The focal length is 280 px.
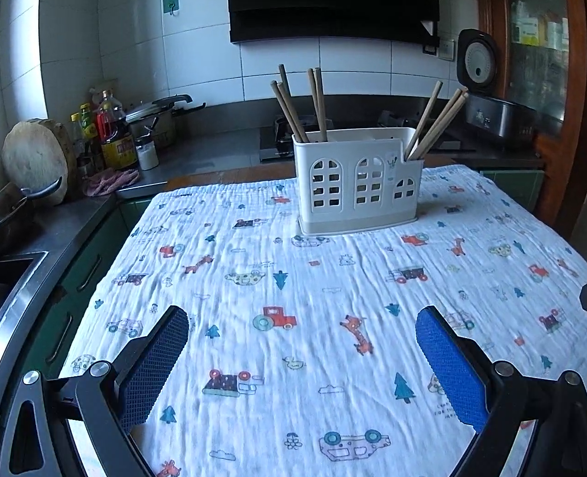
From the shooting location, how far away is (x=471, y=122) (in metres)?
0.944

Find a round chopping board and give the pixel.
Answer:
(35, 162)

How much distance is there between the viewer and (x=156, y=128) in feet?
2.996

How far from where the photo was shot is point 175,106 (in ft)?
3.175

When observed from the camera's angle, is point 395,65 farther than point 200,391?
Yes

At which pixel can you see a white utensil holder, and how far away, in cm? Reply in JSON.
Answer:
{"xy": [357, 182], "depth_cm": 38.3}

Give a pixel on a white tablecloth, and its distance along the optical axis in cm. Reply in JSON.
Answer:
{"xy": [322, 300], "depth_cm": 31.6}

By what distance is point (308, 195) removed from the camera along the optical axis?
39.3cm

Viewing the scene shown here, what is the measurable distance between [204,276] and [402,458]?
31.0 centimetres

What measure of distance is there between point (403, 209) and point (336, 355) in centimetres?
26.4

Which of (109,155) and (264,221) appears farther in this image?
(109,155)

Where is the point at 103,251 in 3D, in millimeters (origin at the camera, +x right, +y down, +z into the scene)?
(-504, 38, 631)

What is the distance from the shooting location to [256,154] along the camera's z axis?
0.824 m

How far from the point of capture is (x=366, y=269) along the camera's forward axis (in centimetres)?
35.0

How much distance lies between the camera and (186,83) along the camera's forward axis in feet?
3.320

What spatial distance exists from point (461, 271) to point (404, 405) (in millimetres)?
205

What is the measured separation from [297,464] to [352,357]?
0.384 feet

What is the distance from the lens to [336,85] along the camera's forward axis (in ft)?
3.574

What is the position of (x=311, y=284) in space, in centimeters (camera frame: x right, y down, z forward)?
(2.2, 5.6, 33.8)

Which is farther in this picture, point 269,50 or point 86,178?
point 269,50
